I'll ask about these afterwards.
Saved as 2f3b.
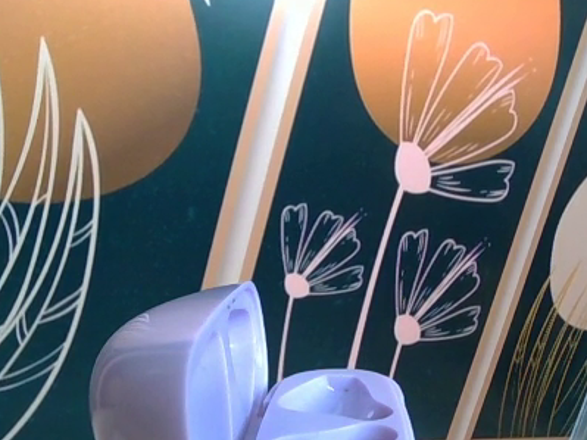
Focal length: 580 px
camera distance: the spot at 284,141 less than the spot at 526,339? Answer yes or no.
yes

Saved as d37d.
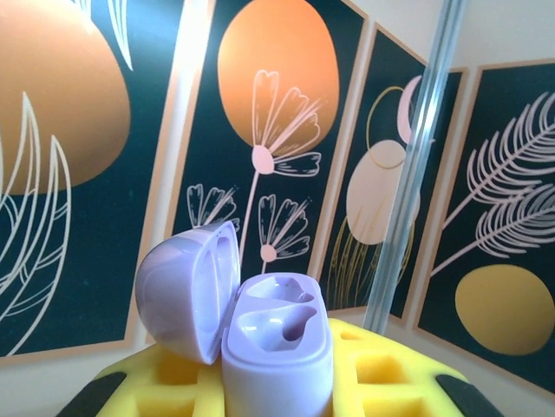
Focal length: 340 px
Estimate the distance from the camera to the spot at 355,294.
about 83.6 cm

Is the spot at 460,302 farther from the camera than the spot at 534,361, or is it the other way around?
the spot at 460,302

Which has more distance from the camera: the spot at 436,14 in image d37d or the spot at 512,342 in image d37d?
the spot at 436,14 in image d37d

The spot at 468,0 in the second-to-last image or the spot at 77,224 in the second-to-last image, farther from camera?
the spot at 468,0 in the second-to-last image

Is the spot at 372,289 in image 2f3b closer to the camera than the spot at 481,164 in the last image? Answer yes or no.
yes

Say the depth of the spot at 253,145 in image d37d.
about 56.4 cm

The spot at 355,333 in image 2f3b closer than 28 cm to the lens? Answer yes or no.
no

